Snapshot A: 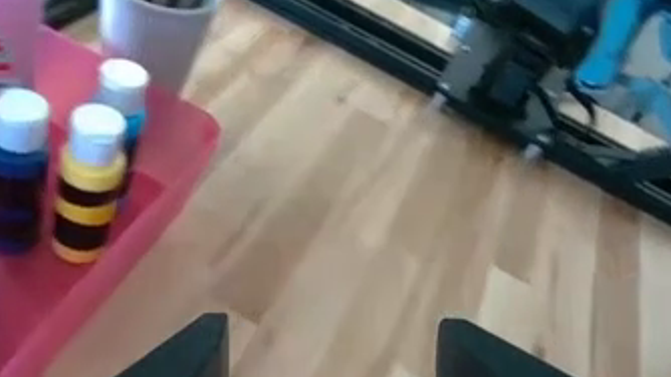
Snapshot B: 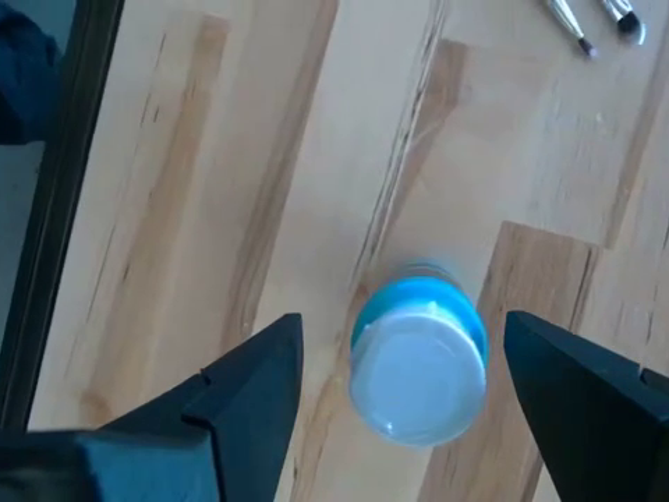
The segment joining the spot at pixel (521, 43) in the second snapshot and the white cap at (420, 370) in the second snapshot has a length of 14.7 cm.
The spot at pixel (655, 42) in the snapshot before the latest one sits 310.8 cm from the camera.
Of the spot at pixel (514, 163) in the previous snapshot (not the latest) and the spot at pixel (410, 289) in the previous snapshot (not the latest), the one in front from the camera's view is the spot at pixel (410, 289) in the previous snapshot (not the latest).
